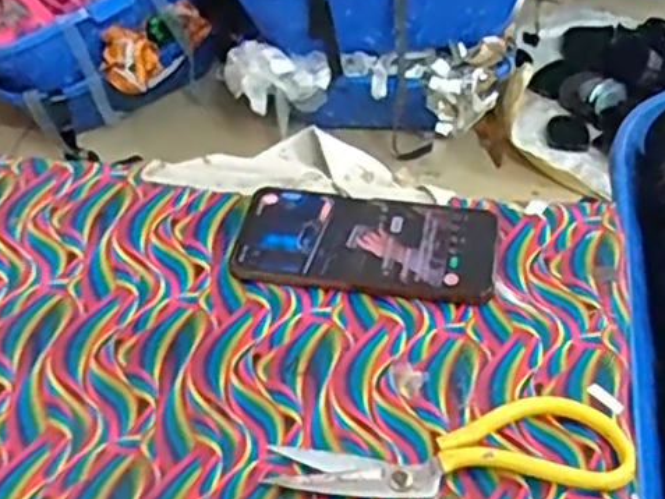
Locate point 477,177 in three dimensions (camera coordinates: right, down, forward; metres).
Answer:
(0.299, -0.145, 1.642)

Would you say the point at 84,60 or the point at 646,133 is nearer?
the point at 646,133

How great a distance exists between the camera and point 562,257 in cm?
51.0

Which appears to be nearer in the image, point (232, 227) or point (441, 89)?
point (232, 227)

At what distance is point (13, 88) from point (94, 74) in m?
0.138

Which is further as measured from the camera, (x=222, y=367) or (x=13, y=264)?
(x=13, y=264)

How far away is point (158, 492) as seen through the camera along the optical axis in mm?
423

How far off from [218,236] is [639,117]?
373mm

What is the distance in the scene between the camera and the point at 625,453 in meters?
0.394

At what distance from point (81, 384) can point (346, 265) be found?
16.5 centimetres

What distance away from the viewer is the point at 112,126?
5.560ft

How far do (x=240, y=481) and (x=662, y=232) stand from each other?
37.3cm

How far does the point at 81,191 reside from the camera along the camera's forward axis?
59.9 cm

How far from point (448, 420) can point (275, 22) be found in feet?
4.020

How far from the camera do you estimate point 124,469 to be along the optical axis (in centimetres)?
43.6

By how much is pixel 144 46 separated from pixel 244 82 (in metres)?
0.223

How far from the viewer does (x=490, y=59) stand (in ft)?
5.115

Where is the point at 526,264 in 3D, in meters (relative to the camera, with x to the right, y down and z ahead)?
(0.126, 0.009, 0.511)

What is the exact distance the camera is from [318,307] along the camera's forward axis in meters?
0.496

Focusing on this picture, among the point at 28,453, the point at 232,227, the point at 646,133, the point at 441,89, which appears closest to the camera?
the point at 28,453

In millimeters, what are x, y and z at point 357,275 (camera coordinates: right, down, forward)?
(17, 17, 505)

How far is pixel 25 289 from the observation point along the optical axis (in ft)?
1.744

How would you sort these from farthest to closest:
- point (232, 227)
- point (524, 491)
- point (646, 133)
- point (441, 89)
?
point (441, 89), point (646, 133), point (232, 227), point (524, 491)
